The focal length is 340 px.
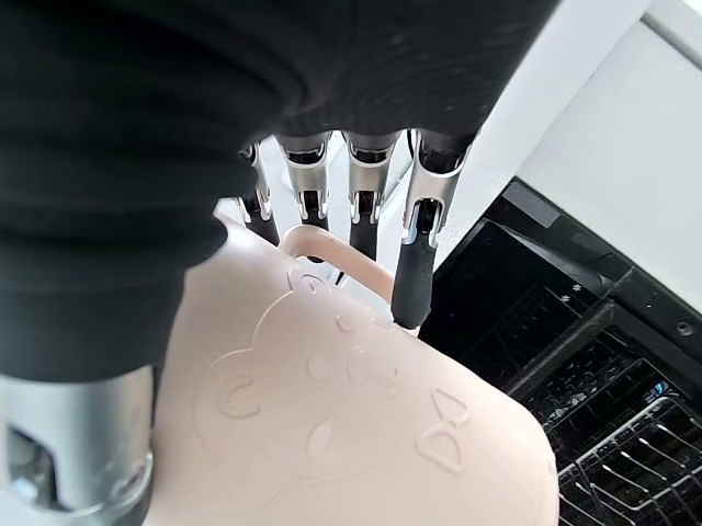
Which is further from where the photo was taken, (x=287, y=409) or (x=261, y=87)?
(x=287, y=409)

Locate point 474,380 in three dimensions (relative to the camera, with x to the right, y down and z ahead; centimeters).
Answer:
(3.9, 2.8, 9.6)

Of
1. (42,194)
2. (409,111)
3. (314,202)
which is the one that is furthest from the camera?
(314,202)

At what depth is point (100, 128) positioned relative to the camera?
1.54 inches

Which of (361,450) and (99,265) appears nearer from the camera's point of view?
(99,265)

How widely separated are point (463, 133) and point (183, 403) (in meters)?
0.09

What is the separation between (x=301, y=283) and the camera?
0.10 metres

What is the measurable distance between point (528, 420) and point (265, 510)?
0.07 meters

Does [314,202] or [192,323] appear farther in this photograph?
[314,202]

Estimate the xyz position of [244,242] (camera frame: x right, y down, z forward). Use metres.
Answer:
(-0.025, -0.010, 0.094)

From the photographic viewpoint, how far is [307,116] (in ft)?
0.23

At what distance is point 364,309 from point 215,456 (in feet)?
0.17

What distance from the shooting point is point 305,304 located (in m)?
0.09

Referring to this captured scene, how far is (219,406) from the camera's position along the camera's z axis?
0.07 meters

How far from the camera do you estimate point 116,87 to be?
3.8 centimetres

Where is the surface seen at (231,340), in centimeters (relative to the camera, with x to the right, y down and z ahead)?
(-2.4, 1.4, 8.1)

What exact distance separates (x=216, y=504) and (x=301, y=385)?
2.8 centimetres

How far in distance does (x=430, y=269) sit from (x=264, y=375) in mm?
75

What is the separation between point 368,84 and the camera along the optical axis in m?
0.06

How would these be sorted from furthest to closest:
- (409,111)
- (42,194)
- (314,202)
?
(314,202) → (409,111) → (42,194)

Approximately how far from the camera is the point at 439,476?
0.252ft

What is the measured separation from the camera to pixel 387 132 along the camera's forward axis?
79 mm

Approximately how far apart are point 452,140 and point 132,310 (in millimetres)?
81
